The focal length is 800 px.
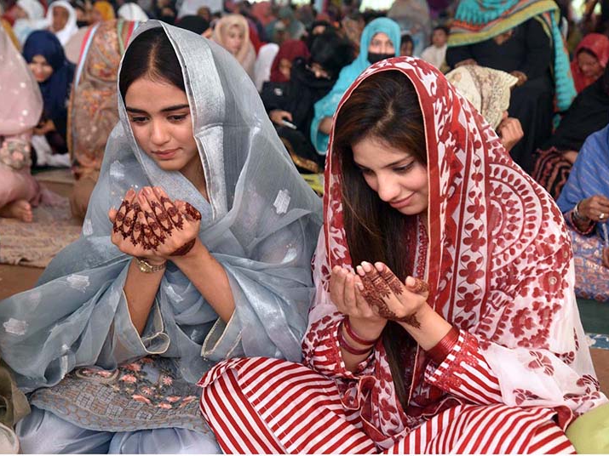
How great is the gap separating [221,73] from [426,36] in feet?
22.0

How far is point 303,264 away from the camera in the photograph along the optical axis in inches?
79.0

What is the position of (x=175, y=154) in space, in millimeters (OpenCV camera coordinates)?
(-310, -177, 1911)

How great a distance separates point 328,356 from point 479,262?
15.4 inches

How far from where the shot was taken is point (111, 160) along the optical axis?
6.68 ft

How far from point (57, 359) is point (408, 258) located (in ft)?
2.82

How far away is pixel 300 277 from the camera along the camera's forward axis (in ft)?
6.44

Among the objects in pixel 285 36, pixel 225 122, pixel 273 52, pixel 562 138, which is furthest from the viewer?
pixel 285 36

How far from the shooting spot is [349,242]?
179 centimetres

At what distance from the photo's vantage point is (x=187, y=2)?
9.73m

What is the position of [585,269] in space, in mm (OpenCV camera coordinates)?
(1195, 176, 3375)

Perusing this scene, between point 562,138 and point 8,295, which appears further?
point 562,138

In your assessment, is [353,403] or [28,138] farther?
[28,138]

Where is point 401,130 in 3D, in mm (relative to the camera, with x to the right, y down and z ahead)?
(199, -200, 1629)

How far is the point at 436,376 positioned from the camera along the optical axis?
62.7 inches

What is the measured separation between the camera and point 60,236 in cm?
394

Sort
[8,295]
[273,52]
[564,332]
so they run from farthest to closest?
1. [273,52]
2. [8,295]
3. [564,332]

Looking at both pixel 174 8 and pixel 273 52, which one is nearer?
pixel 273 52

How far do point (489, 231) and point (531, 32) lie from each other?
3.46 m

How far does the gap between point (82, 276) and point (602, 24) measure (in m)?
6.14

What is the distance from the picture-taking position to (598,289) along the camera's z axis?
3.36m

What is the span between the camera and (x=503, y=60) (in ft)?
15.8

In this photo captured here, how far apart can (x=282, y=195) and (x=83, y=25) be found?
26.6 feet
